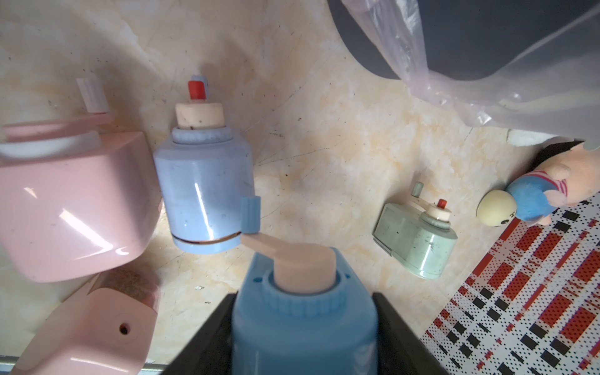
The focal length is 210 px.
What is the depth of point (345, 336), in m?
0.067
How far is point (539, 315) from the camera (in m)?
0.475
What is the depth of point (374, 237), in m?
0.318
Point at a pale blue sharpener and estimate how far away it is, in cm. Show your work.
Location: (204, 191)
Edge pixels: (190, 102), (224, 250)
Span in pixels = sqrt((224 - 190)^2 + (250 - 102)^2) = 152 px
Actual span ≈ 8.4 cm
Depth = focal length * actual span / span in pixels = 210 * 8.4 / 152 = 11.6 cm
